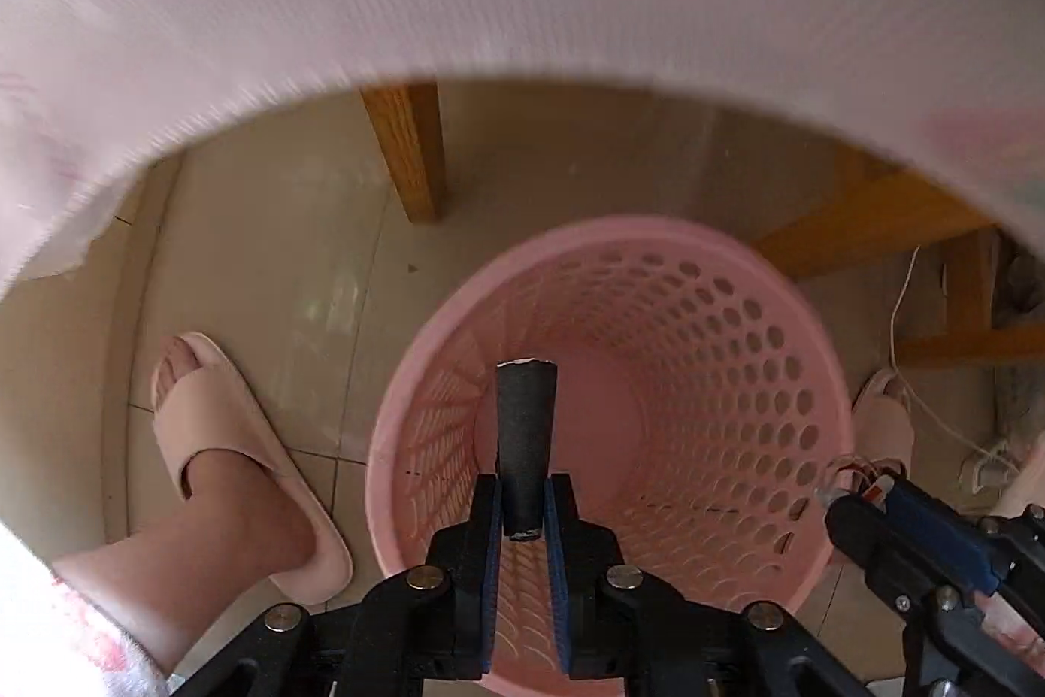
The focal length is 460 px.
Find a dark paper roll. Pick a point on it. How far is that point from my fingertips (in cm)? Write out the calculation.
Where the fingertips would meet: pixel (517, 489), depth: about 13.1 cm
Dark paper roll: pixel (525, 439), depth: about 13.0 cm
Forward = object depth - fingertip depth = 13.0 - 13.1 = -0.1 cm
Right of the fingertips: about 0.3 cm
Down from the fingertips: about -1.5 cm
Straight-line distance = sqrt(forward^2 + right^2 + down^2) = sqrt((-0.1)^2 + 0.3^2 + (-1.5)^2) = 1.5 cm
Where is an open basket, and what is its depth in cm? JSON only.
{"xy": [785, 349], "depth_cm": 22.3}
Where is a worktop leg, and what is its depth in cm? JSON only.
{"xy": [409, 150], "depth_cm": 25.7}
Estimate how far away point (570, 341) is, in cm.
39.0
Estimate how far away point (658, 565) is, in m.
0.300
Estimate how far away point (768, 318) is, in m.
0.219
